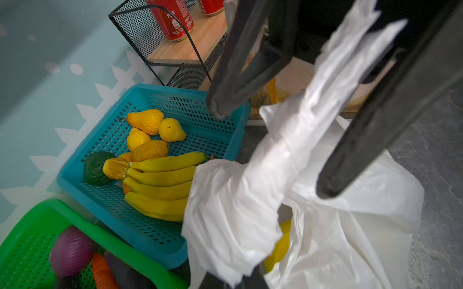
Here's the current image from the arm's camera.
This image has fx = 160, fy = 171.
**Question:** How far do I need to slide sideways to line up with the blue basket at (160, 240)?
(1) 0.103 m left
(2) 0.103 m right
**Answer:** 1

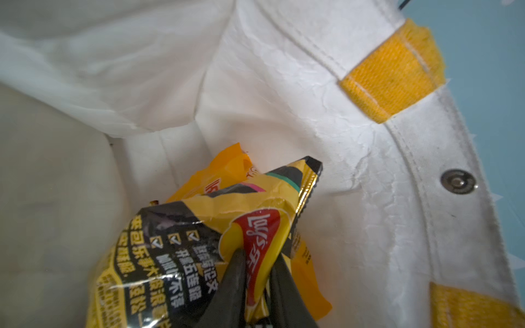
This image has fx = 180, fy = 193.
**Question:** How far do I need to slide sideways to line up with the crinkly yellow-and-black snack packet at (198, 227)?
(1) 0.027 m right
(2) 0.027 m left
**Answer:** 2

